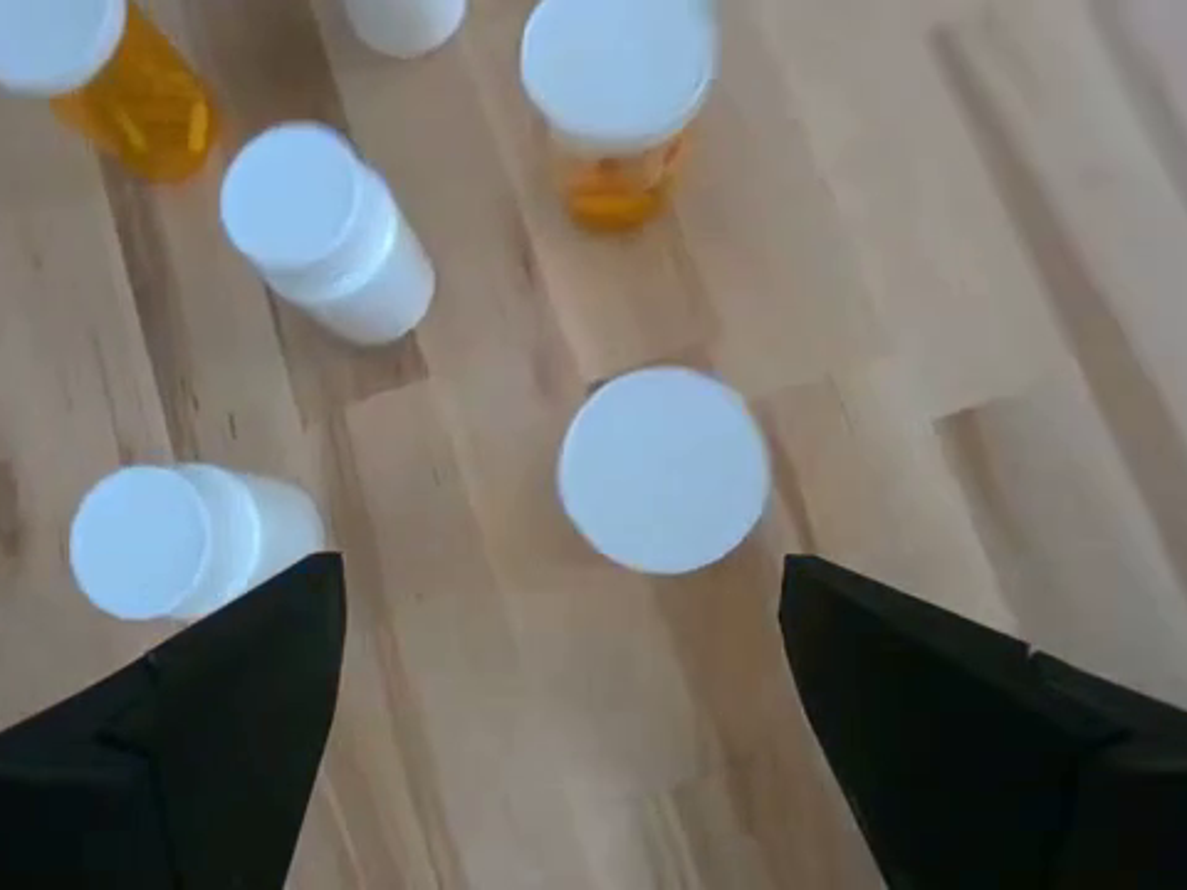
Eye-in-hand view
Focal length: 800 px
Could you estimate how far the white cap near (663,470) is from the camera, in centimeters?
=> 17.3 centimeters.
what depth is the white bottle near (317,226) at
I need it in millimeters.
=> 186 millimeters.
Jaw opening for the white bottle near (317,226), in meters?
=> 0.037 meters.
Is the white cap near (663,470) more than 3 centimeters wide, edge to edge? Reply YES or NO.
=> YES.
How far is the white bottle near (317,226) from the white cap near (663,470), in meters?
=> 0.097 meters.
